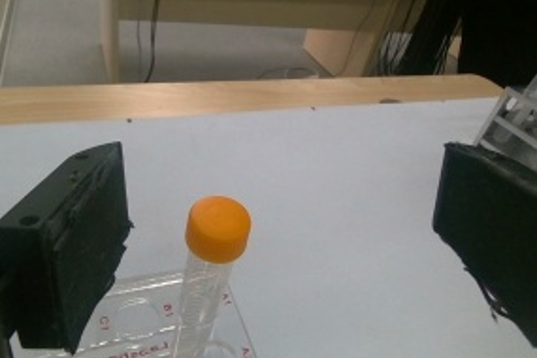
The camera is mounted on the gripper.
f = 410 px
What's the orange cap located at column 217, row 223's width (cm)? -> 2.0 cm
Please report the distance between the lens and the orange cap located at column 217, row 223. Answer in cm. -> 13.1 cm
